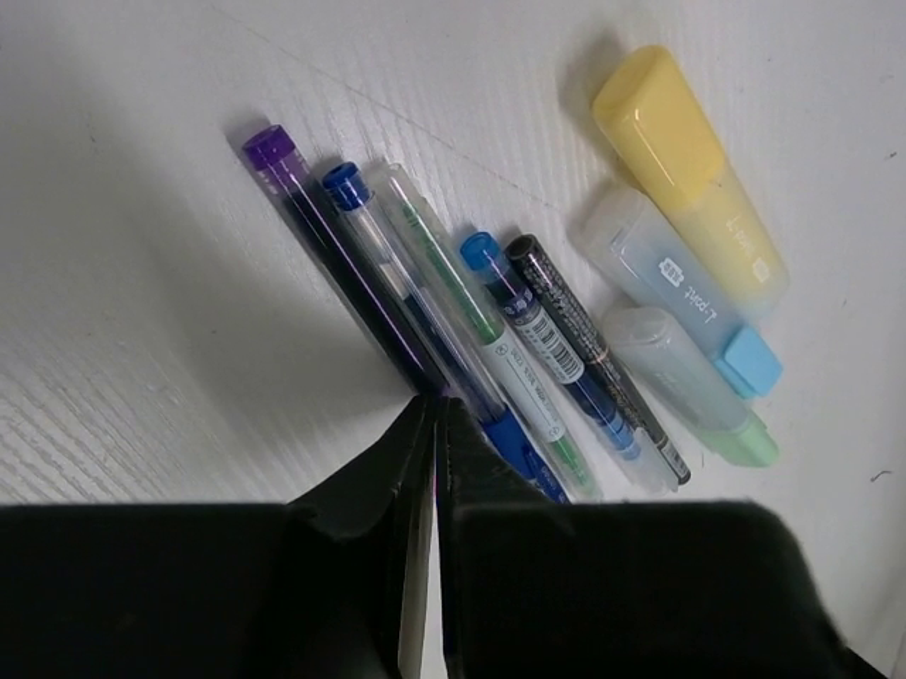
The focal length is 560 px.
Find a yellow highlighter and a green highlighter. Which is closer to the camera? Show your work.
Yellow highlighter: at (646, 109), depth ≈ 13.4 cm
Green highlighter: at (646, 338), depth ≈ 16.8 cm
Depths: 13.4 < 16.8
Closer to the camera: yellow highlighter
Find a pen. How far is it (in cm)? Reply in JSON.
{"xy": [460, 367], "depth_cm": 15.0}
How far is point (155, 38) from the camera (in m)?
0.10
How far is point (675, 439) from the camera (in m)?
0.23
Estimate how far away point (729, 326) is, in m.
0.19
